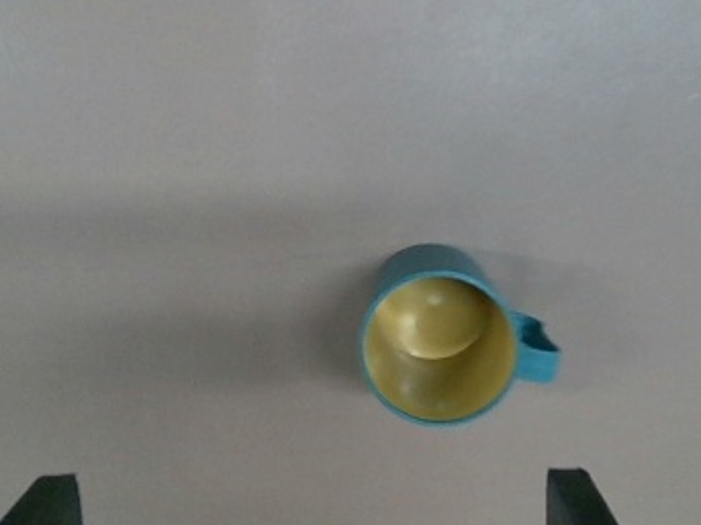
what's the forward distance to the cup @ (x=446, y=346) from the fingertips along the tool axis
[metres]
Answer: About 0.321 m along the axis.
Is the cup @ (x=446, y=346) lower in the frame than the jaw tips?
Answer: No.
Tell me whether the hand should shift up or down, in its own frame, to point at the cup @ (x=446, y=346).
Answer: The gripper should go down.
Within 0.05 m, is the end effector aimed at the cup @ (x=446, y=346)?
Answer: No.
